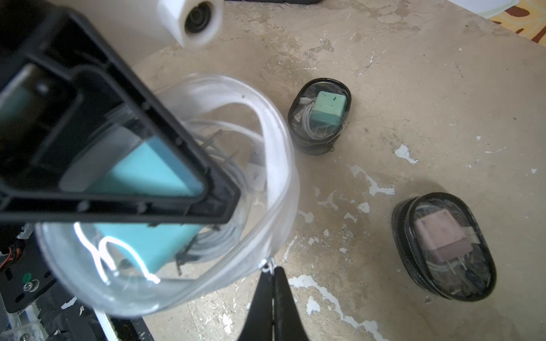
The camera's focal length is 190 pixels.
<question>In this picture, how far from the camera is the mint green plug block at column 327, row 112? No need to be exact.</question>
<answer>267 mm.</answer>
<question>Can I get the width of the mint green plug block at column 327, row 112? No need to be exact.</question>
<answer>41 mm.</answer>
